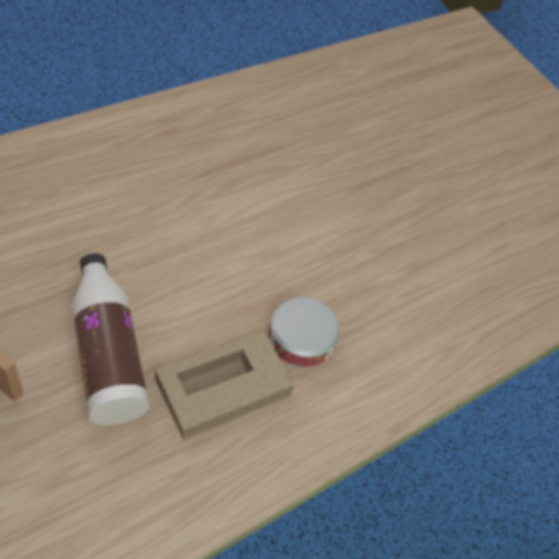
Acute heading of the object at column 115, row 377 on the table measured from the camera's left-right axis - 75°
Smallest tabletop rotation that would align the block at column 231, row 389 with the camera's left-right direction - 27°
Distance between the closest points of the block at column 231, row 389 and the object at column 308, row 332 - 0.6 centimeters
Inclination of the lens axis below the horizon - 54°
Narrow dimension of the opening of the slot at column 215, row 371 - 3.0 centimeters
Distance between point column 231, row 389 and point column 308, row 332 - 11.8 centimeters
